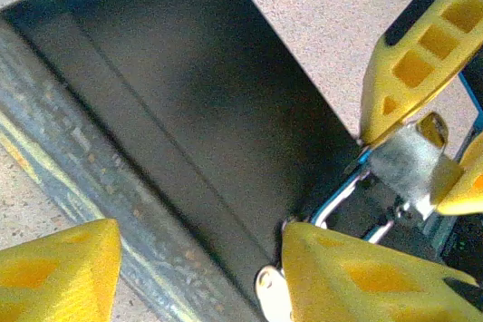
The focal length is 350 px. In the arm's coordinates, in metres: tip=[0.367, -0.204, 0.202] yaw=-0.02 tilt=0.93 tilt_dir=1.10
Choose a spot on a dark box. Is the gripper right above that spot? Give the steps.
Dark box: pixel (178, 102)
Going straight down, the gripper lands at: (173, 238)
Error right in the image ≈ -0.001 m
Error up in the image ≈ 0.043 m
Image right, in the arm's axes = (cos(yaw), sin(yaw)) = (cos(-0.02), sin(-0.02)) = (1.000, -0.020)
Image up, in the arm's axes = (-sin(yaw), cos(yaw)) = (0.020, 1.000)
Move = error right × image right + error up × image up = -0.001 × (1.000, -0.020) + 0.043 × (0.020, 1.000) = (0.000, 0.043) m
Target = tip + move = (0.367, -0.204) + (0.000, 0.043) = (0.367, -0.161) m
Distance to move = √(0.000² + 0.043²) = 0.043 m
Lined up (within 0.02 m)? 0.043 ≥ 0.02, so no
